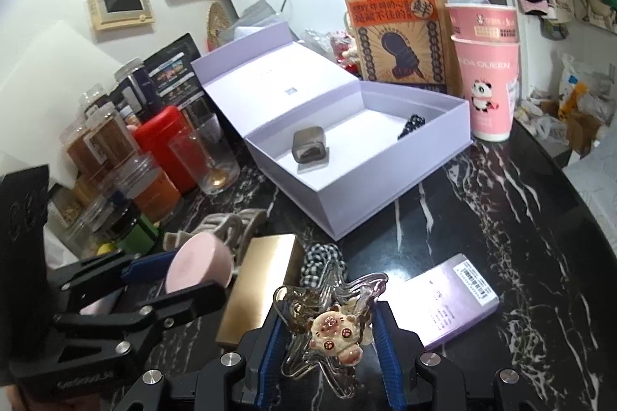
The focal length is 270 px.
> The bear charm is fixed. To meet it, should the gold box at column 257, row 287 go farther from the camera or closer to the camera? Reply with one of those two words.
closer
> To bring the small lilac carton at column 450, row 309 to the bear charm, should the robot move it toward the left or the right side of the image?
left
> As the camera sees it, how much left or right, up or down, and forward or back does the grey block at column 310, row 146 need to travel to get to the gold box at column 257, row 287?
left by 2.8 centimeters / down by 15.3 centimeters / back by 14.2 centimeters
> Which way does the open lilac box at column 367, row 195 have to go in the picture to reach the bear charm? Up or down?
down
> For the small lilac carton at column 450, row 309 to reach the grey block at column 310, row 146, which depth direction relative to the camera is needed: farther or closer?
farther
